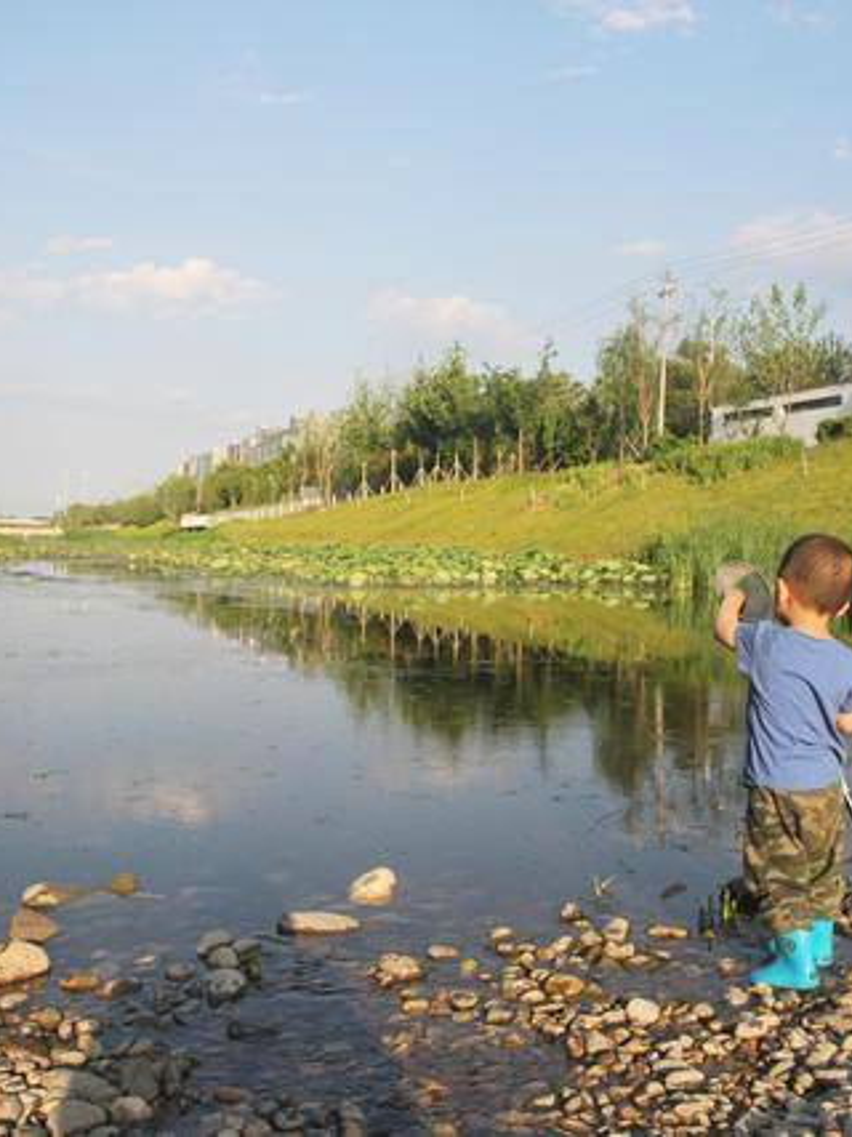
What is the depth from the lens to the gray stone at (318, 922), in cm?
527.9
